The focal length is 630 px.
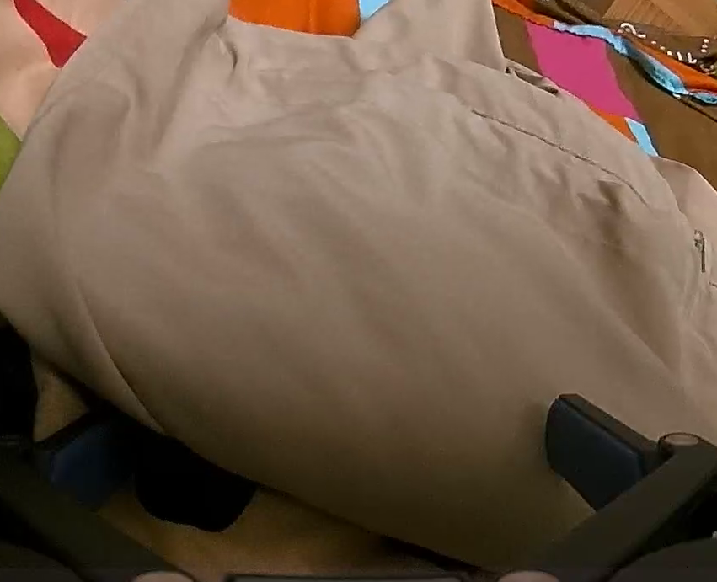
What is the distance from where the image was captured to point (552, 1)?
1.706 ft

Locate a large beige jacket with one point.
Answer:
(339, 220)

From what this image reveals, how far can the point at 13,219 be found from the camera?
122 mm

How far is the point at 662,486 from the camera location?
0.272ft

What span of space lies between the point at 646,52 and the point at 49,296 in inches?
22.07

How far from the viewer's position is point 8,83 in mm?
173

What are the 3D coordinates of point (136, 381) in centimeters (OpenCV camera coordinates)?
(-4.7, 2.0, 12.6)

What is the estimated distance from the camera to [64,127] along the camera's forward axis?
0.140 metres

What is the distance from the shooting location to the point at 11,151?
0.163 meters

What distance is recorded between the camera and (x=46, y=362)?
0.129 metres

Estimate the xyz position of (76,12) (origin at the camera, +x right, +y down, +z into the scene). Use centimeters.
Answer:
(-11.1, -10.8, 20.9)

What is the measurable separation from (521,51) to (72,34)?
1.125 feet

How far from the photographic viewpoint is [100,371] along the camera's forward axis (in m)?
0.124

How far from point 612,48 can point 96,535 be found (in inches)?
22.67
